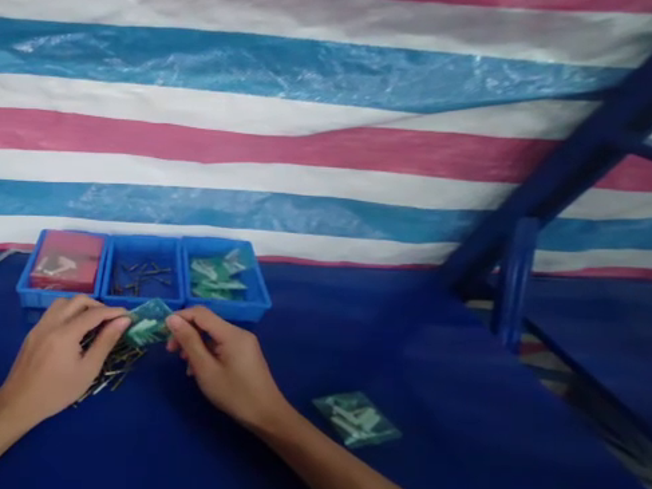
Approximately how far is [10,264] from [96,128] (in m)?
0.29

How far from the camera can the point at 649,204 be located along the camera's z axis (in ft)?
2.65

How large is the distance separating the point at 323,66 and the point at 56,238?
0.41 meters

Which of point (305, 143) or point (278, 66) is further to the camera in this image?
point (305, 143)

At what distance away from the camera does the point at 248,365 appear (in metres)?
0.40

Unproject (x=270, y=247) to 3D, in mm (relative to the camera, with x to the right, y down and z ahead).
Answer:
(-71, 8, 651)

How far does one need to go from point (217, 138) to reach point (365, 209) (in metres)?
0.24

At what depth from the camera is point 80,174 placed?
0.49 metres

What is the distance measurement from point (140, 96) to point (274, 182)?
23.2 cm

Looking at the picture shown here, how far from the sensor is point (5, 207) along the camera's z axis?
1.515 ft

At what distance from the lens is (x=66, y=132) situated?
435 millimetres

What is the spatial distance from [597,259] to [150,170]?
2.225 feet

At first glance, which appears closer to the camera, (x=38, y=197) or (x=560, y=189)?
(x=38, y=197)

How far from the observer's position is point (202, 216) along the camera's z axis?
595 mm

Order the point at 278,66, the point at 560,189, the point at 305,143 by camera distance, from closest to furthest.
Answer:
the point at 278,66 → the point at 305,143 → the point at 560,189

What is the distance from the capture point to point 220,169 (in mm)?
545

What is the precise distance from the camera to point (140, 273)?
1.761 ft

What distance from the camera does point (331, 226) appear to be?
0.65 metres

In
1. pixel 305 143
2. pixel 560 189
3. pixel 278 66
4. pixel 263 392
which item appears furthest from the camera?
pixel 560 189

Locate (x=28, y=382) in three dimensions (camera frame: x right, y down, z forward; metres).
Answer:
(-0.229, 0.162, 0.305)

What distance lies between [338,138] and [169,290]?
1.046 ft

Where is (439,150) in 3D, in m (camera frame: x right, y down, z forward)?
(0.122, -0.147, 0.602)

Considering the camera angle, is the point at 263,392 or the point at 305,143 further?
the point at 305,143
